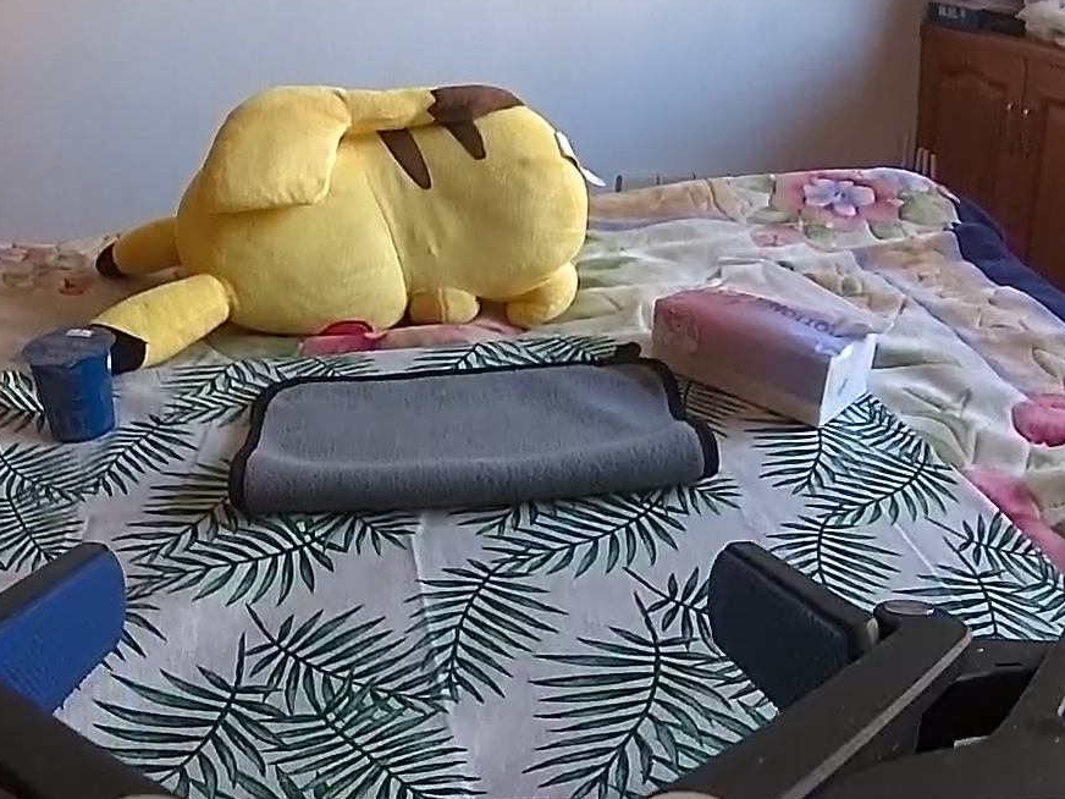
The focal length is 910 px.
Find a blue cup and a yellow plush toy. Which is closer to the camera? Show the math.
Blue cup: pixel (71, 368), depth ≈ 57.3 cm
Yellow plush toy: pixel (376, 208), depth ≈ 79.0 cm
Compare the depths: 57.3 < 79.0
Closer: blue cup
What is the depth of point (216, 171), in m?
0.736
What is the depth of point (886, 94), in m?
1.794
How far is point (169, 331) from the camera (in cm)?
72.0
